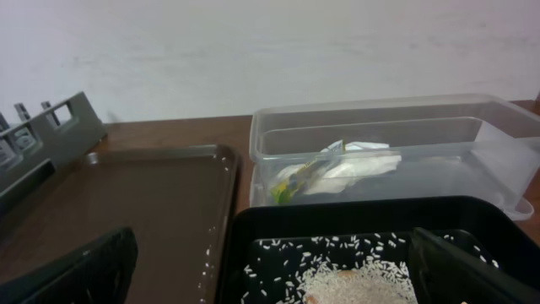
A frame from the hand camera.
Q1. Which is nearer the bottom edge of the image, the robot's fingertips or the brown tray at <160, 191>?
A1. The robot's fingertips.

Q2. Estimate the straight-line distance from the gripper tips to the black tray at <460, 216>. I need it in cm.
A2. Around 28.1 cm.

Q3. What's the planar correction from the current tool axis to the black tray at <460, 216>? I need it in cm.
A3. 20.2 cm right; 11.0 cm down.

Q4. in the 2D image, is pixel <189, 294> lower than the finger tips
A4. Yes.

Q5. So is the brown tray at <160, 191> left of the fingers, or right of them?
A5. Left.

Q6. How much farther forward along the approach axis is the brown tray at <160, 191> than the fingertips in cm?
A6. Around 26.2 cm.

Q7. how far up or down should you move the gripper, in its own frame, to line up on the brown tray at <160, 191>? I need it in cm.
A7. 14.6 cm down.

